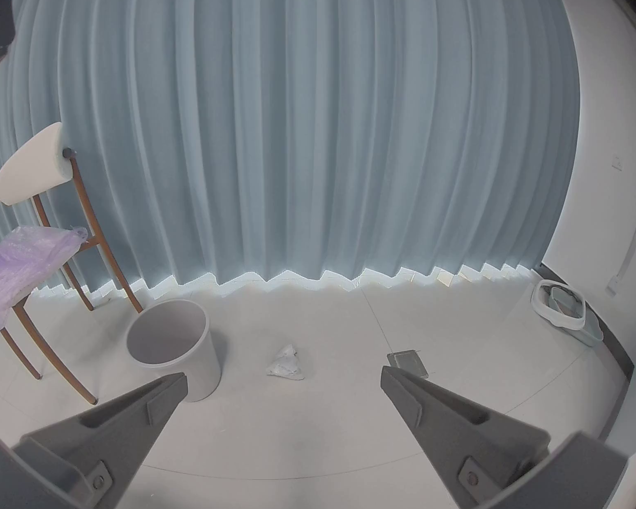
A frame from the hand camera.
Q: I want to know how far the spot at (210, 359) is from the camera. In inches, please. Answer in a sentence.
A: Measured from the camera, the spot at (210, 359) is 17.5 inches away.
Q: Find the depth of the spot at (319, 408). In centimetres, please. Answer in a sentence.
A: From the viewpoint of this photo, the spot at (319, 408) is 48.8 centimetres away.
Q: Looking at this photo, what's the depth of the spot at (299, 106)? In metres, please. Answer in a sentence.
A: The camera is separated from the spot at (299, 106) by 0.636 metres.
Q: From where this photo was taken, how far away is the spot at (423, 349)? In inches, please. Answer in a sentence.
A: The spot at (423, 349) has a depth from the camera of 26.0 inches.
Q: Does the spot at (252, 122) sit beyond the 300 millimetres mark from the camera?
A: yes
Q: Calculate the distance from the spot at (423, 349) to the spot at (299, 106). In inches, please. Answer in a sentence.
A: The spot at (423, 349) and the spot at (299, 106) are 35.6 inches apart.
